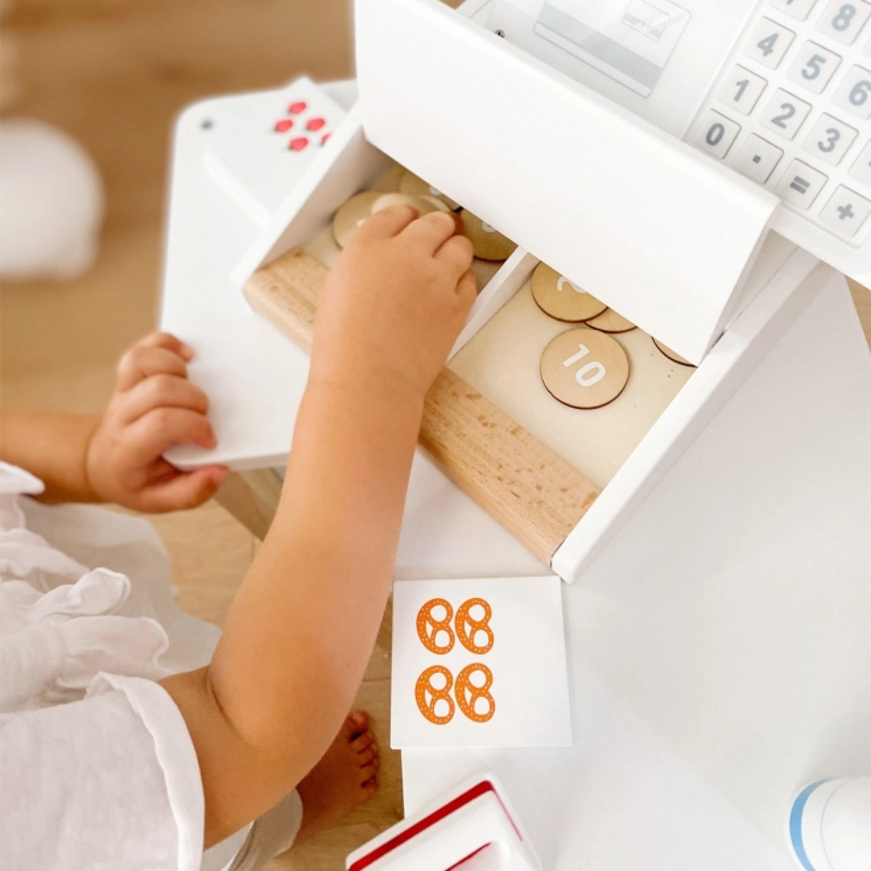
Prompt: Which has the larger depth value, the number key seen at x=768, y=42 or the wooden drawer tray?
Response: the wooden drawer tray

Prompt: What is the longest dimension of the wooden drawer tray?
Response: approximately 17.9 cm

Prompt: Depth of the white card seen at x=479, y=664 from the viewer?
Response: approximately 46.6 cm

Prompt: In this picture, how far from the camera is the wooden coin seen at x=585, y=368?
Response: approximately 48.0 cm

Prompt: Would you say the white card seen at x=479, y=664 is wider than 10 cm? Return a boolean.
Response: false

Prompt: How wide does the hand have to open to take the wooden coin seen at x=585, y=368?
Response: approximately 3.3 cm

